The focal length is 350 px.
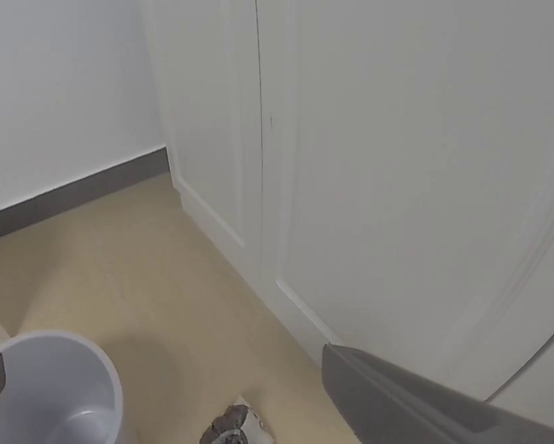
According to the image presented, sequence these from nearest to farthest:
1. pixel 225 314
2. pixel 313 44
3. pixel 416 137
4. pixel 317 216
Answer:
pixel 416 137, pixel 313 44, pixel 317 216, pixel 225 314

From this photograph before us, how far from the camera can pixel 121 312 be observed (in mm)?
701

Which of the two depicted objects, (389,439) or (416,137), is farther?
(416,137)

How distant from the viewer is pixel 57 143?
2.655 ft

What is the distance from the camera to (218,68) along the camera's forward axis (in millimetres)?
487

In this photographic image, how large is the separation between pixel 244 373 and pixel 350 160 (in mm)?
452

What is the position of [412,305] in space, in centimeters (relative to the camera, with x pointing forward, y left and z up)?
(38.7, -15.1, -9.0)

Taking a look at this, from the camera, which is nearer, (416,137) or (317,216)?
(416,137)

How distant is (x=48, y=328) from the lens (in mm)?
640

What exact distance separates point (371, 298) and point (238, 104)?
1.045 ft

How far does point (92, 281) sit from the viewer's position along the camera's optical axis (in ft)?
2.47

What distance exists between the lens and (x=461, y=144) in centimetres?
27.1

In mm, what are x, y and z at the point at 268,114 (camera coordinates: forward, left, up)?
(448, 7, 139)

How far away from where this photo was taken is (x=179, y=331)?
68.7 cm

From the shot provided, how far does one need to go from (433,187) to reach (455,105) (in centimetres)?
7.5

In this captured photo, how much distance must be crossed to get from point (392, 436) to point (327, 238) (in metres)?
0.39

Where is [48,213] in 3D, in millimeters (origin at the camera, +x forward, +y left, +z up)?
(900, 689, 13)

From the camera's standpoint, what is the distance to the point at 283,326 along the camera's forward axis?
2.360ft

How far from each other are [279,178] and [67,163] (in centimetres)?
71.2

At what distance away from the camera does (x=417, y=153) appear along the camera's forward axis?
1.012 feet

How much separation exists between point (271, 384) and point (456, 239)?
45.1 centimetres

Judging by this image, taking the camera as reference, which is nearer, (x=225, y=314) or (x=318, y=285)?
(x=318, y=285)

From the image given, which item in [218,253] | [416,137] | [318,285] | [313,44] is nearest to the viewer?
[416,137]
